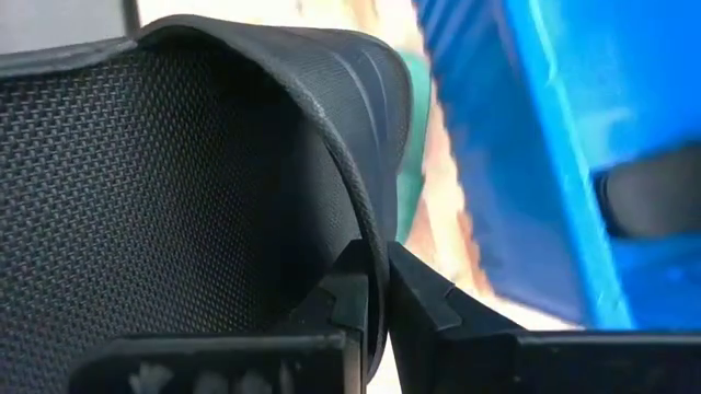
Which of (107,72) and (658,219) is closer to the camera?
(107,72)

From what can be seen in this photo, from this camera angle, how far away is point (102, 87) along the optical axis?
9.0 centimetres

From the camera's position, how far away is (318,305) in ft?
0.215

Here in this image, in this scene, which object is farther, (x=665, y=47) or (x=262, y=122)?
(x=665, y=47)

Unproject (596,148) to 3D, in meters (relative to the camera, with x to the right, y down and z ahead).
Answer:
(0.275, -0.052, 0.392)

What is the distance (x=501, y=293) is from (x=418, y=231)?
0.331 feet

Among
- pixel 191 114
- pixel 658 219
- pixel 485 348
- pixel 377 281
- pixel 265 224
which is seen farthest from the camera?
pixel 658 219

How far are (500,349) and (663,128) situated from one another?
504 millimetres

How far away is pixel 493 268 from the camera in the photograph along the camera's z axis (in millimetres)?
348

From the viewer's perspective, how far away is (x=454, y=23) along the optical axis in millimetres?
313

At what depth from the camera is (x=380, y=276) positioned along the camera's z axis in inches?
3.28

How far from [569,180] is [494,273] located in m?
0.182

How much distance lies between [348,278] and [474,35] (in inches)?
10.33

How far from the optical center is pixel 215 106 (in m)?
0.108

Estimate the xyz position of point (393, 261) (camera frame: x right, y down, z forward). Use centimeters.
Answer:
(1.1, 1.7, 8.9)

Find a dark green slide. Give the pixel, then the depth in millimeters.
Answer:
(197, 164), 108 millimeters

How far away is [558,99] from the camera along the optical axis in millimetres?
197

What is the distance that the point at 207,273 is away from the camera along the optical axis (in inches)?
4.36
